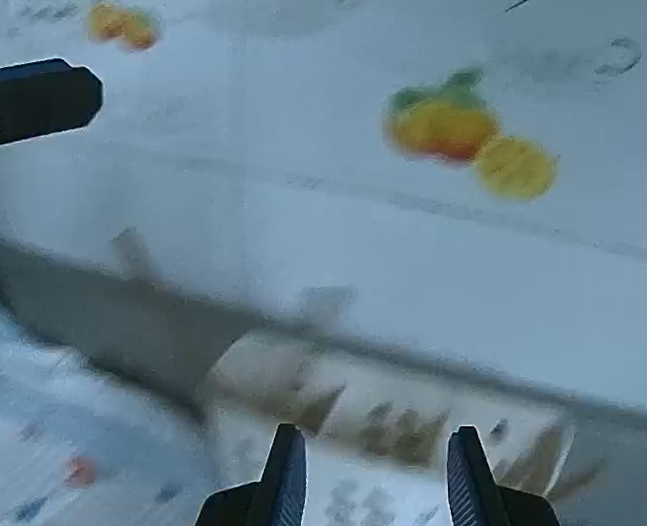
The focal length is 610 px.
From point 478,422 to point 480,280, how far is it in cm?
8.6

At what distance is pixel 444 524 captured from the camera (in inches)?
11.45

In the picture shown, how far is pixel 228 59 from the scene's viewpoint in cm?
36.2

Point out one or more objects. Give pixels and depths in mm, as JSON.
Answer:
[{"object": "white box", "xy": [373, 409], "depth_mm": 350}]

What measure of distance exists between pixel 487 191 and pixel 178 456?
0.992ft

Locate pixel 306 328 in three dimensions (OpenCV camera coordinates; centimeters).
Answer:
(-1.2, 4.6, 42.8)

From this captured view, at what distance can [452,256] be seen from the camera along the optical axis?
35.9cm

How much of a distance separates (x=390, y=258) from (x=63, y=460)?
0.307 metres

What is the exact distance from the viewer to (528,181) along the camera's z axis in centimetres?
32.1

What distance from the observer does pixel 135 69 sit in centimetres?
39.1

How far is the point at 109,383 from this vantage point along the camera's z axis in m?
0.478

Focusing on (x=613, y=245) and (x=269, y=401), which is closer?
(x=613, y=245)

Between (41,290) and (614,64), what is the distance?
1.589 feet

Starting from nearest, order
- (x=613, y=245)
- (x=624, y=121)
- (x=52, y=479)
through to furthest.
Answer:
(x=624, y=121), (x=613, y=245), (x=52, y=479)

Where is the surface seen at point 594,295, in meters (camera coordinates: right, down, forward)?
(0.158, 0.018, 0.332)

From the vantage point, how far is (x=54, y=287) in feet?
1.645

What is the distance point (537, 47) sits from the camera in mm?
288

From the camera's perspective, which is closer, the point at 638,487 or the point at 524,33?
the point at 524,33
